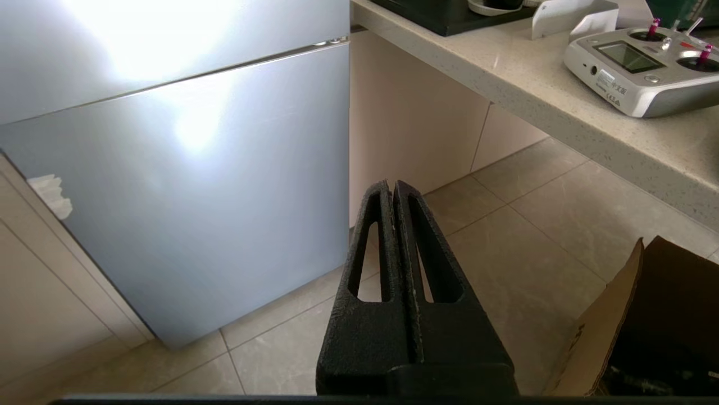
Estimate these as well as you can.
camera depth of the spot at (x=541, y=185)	1607 millimetres.
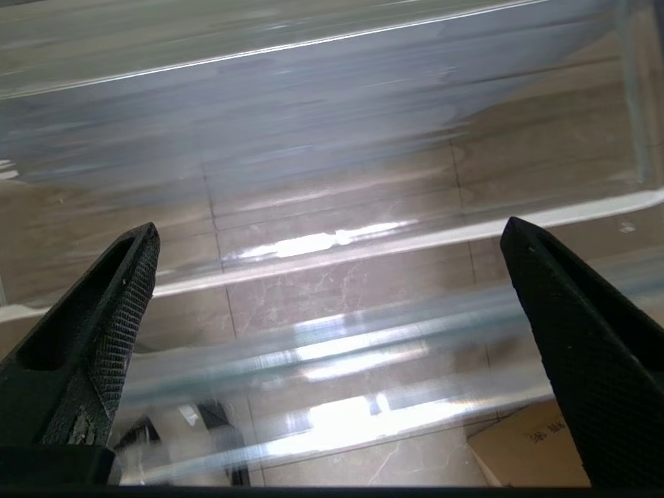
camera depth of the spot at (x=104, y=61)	288 millimetres.
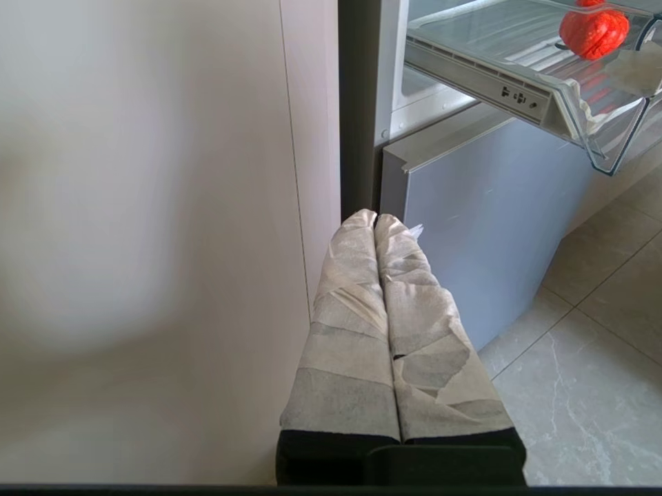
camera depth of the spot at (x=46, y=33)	305 millimetres.
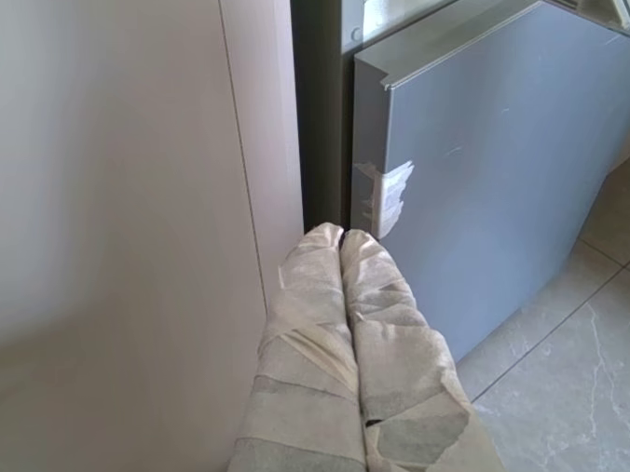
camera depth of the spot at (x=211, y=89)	502 millimetres.
